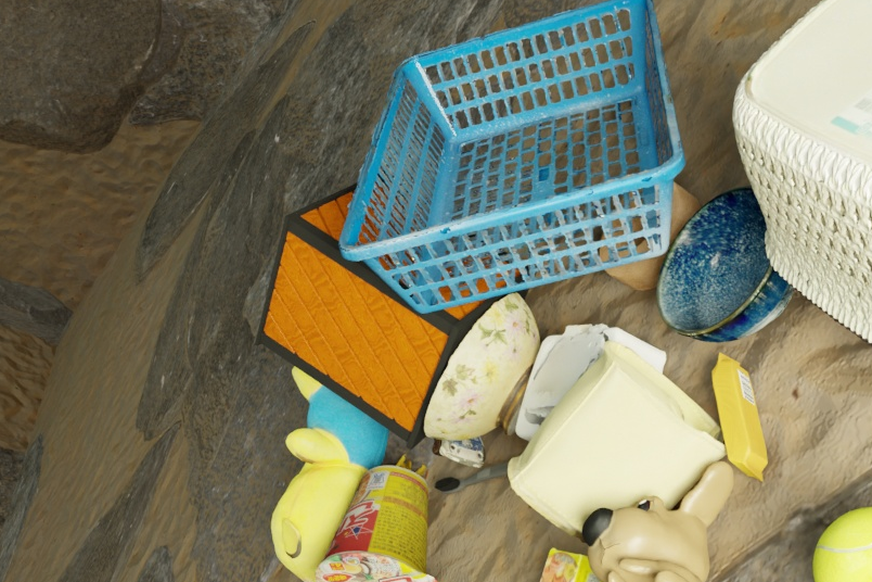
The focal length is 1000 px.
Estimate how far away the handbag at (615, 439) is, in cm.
69.2
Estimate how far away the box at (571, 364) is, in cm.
78.1
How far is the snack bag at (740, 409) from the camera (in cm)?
67.5
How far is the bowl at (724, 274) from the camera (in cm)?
70.0
